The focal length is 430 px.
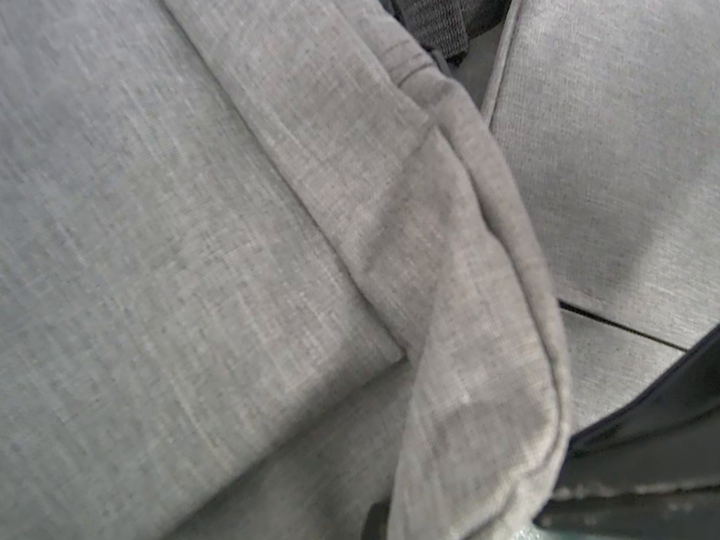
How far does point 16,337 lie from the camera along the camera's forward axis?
8.8cm

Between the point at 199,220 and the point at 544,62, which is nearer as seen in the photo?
the point at 199,220

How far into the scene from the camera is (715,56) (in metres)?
0.19

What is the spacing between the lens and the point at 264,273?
3.79 inches

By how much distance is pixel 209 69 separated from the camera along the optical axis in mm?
106

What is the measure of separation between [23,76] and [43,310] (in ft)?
0.16

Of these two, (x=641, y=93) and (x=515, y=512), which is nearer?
(x=515, y=512)

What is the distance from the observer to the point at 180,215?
9.7 centimetres

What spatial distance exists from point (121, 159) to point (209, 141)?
18 mm

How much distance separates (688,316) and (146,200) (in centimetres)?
18.8

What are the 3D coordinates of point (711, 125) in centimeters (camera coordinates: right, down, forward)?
(15.9, -6.1, 18.3)

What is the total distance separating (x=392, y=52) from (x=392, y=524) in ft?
0.29

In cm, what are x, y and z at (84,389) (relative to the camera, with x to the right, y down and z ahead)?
(-5.3, 2.2, 8.8)

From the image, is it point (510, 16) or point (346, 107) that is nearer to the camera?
point (346, 107)

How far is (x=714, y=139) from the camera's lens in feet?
0.59

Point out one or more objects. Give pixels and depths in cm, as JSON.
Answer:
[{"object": "gray laptop bag", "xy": [52, 249], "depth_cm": 9.3}]

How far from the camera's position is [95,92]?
0.10 metres

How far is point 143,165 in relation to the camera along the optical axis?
0.323 ft
